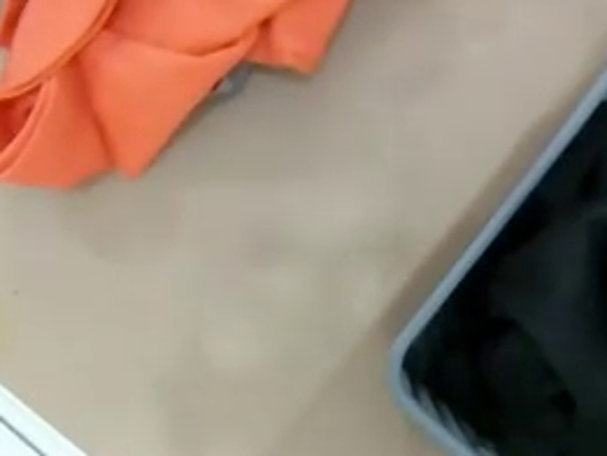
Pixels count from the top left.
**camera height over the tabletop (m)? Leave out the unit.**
0.487

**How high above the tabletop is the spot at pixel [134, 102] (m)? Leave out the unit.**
0.048

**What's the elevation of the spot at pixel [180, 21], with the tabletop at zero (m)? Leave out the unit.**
0.065

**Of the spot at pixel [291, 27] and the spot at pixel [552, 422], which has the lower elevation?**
spot at pixel [291, 27]

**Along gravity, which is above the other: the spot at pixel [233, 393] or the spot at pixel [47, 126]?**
spot at pixel [47, 126]

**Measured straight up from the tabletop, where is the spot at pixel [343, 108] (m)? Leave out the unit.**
0.000

